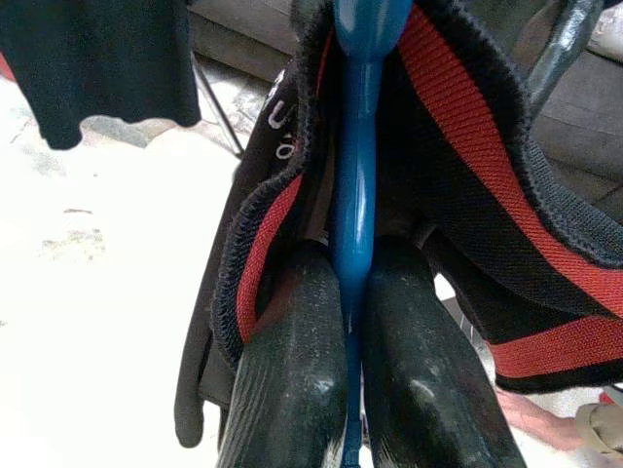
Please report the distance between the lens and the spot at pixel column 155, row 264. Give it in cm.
90.1 cm
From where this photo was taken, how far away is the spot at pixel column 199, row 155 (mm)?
1101 mm
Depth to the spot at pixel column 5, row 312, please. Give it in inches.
31.0 in
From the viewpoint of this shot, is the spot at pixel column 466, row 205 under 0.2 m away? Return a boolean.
true
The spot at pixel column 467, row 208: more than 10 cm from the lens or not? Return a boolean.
false
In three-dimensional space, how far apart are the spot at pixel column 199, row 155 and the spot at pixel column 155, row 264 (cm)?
35.4 cm
